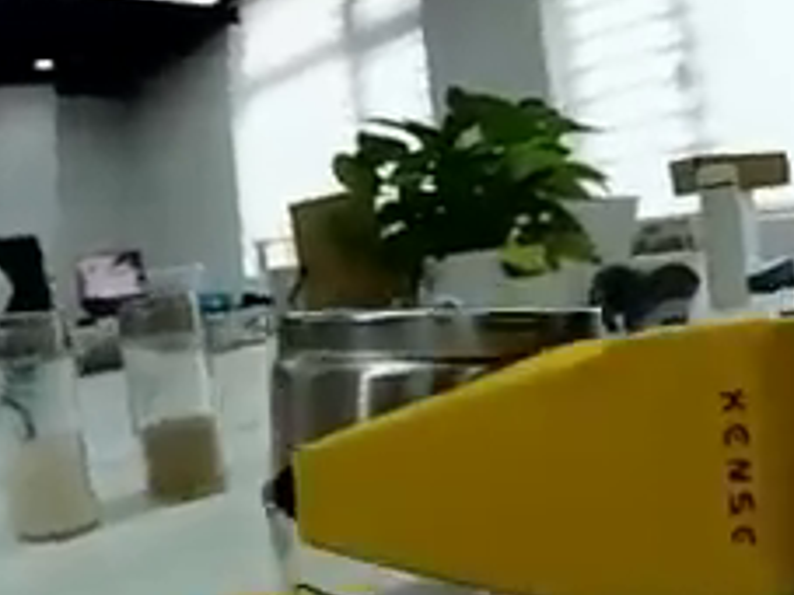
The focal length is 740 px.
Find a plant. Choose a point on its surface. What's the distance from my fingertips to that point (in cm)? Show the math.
Where the fingertips would meet: at (443, 561), depth ≈ 12.4 cm
Plant: at (491, 176), depth ≈ 95.6 cm
Forward = object depth - fingertip depth = 95.6 - 12.4 = 83.2 cm
Right of the fingertips ≈ 4.7 cm
Down from the fingertips ≈ -18.2 cm
Straight-line distance = sqrt(forward^2 + right^2 + down^2) = sqrt(83.2^2 + 4.7^2 + (-18.2)^2) = 85.3 cm
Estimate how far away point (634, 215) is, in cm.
153.4
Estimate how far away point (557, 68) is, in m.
2.782
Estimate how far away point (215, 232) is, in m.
4.558
